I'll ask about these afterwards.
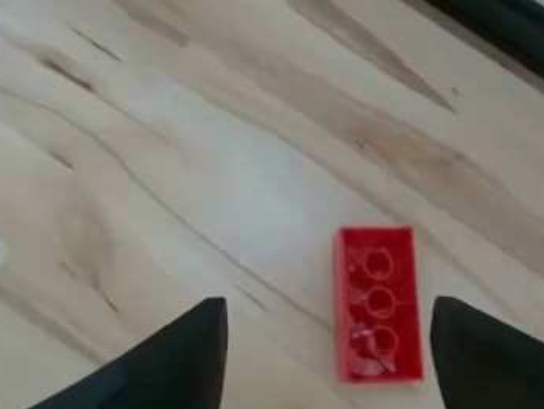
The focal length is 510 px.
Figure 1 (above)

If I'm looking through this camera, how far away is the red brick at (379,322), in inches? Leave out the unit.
8.2
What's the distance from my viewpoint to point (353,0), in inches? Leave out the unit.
11.0
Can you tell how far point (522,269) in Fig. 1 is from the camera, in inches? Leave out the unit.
9.4
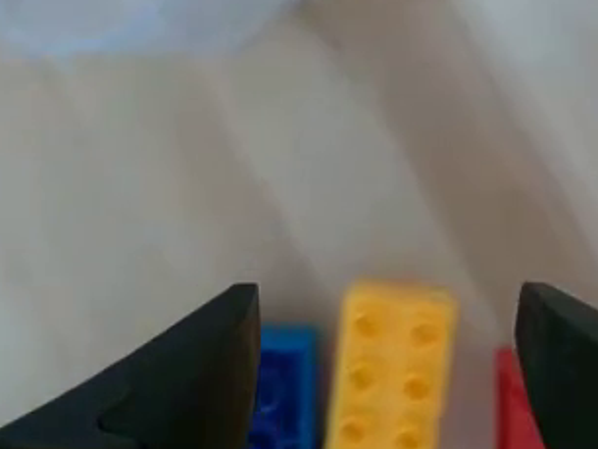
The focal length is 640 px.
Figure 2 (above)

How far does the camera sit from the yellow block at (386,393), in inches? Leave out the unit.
7.3
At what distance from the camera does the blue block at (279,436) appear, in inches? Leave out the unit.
7.4
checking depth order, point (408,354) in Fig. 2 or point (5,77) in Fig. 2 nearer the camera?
point (408,354) in Fig. 2
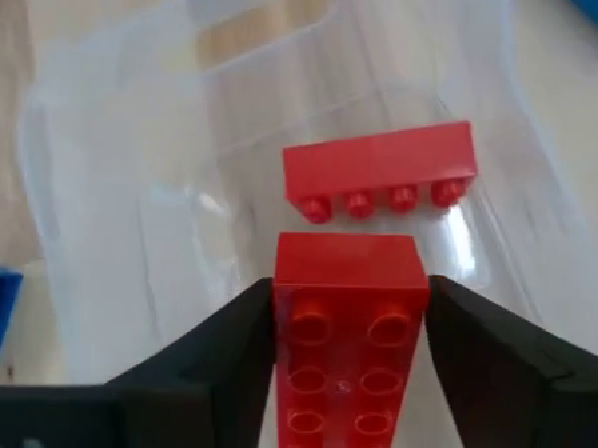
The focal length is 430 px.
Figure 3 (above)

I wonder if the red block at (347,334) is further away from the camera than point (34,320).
No
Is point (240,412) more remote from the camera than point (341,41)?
No
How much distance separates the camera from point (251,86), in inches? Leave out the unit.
7.9
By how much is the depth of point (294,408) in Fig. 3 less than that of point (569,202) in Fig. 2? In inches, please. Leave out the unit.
3.1
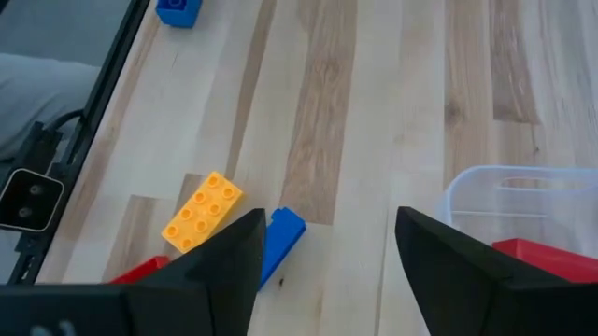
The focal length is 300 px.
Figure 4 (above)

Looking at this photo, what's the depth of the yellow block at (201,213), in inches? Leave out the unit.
9.2
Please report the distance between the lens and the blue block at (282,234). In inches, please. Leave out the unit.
8.5
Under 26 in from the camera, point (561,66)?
Yes
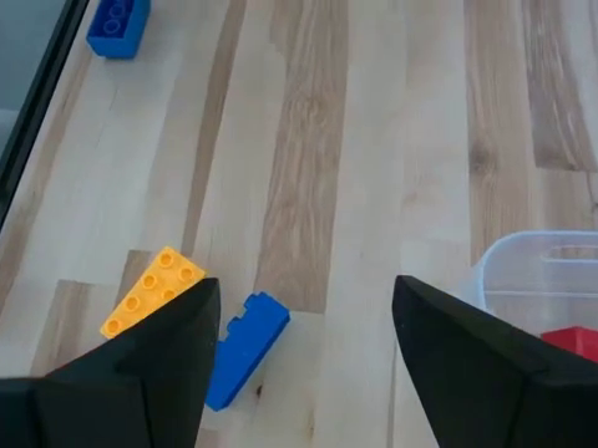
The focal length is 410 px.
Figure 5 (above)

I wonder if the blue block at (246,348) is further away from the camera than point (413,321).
Yes
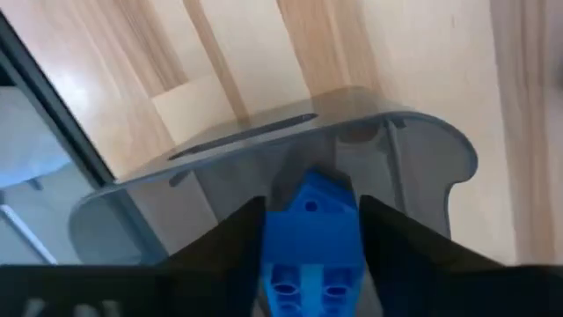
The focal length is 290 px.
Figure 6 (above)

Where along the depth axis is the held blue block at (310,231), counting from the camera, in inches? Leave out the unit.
3.7
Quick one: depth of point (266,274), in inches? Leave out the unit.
3.5
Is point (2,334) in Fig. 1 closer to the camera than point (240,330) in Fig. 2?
No
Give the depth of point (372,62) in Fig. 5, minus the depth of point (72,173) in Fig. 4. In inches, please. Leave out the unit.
1.8
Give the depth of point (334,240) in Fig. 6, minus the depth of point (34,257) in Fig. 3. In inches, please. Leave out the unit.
-4.7
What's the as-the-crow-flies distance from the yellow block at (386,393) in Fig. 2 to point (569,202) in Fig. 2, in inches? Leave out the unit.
3.1
